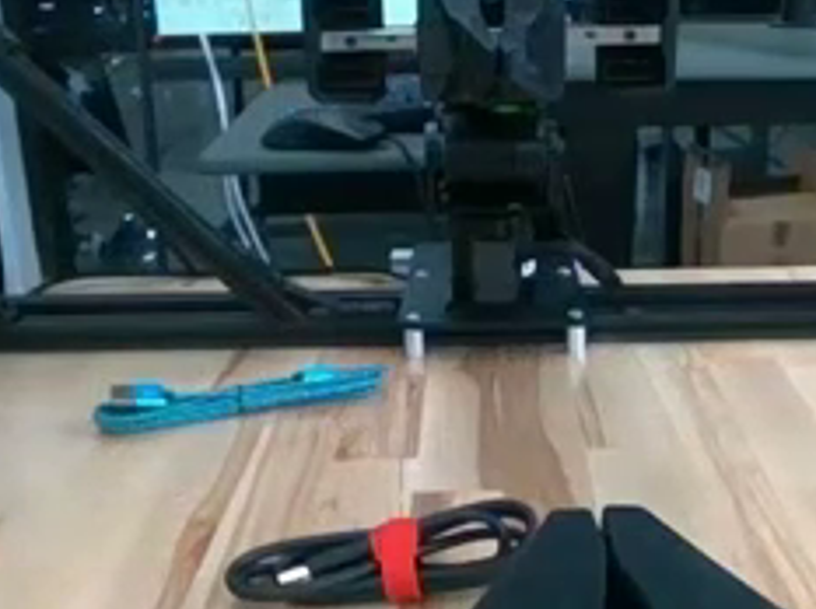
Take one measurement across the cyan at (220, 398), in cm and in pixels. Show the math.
True span ≈ 17.1 cm
Edge pixels: (92, 413), (384, 380)
Span in the image = √((384 − 92)² + (413 − 380)²) = 294 px
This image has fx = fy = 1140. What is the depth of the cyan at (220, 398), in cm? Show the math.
Depth = focal length × true span ÷ span in the image = 1140 × 17.1 ÷ 294 = 66.3 cm
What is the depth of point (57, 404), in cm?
67.8
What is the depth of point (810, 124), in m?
1.116
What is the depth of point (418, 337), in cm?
76.5
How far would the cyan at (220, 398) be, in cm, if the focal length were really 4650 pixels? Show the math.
Depth = focal length × true span ÷ span in the image = 4650 × 17.1 ÷ 294 = 270.5 cm
